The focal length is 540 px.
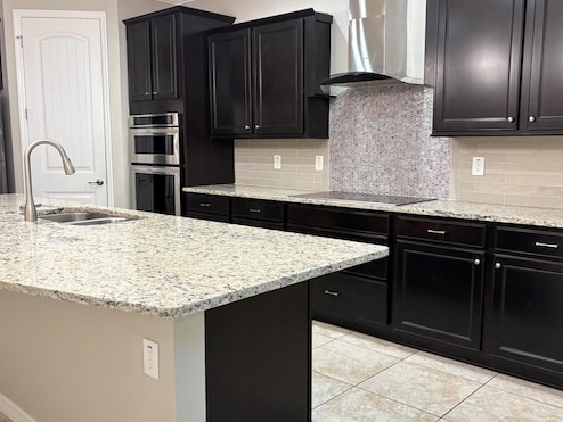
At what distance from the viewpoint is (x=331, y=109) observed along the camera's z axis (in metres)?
4.12

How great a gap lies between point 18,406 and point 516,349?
2.43 metres

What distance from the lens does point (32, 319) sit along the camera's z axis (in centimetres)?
219

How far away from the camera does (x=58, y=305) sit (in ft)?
6.64

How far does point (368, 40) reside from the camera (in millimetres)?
3486

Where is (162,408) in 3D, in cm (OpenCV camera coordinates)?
(-35, 59, 160)

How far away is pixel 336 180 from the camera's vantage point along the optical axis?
13.6ft

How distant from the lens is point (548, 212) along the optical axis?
2.92m

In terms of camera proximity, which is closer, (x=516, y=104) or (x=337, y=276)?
(x=516, y=104)

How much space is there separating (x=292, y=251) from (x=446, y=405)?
4.23ft

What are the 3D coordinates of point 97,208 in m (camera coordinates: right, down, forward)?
(-1.04, -0.01, 3.07)

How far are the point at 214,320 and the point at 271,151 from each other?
3.06 meters

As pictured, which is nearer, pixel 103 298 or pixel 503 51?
pixel 103 298

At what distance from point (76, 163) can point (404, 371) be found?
3.43 meters

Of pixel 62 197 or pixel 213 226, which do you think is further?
pixel 62 197

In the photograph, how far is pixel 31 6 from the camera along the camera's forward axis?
473cm

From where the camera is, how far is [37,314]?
84.9 inches

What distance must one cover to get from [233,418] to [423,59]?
8.83 feet

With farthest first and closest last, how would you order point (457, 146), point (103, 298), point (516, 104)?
1. point (457, 146)
2. point (516, 104)
3. point (103, 298)

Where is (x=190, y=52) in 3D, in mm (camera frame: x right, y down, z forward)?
(-734, -1284, 4403)

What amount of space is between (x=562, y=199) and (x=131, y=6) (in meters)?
3.91

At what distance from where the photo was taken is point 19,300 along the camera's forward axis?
2.24 metres

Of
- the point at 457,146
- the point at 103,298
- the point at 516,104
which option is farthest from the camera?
the point at 457,146
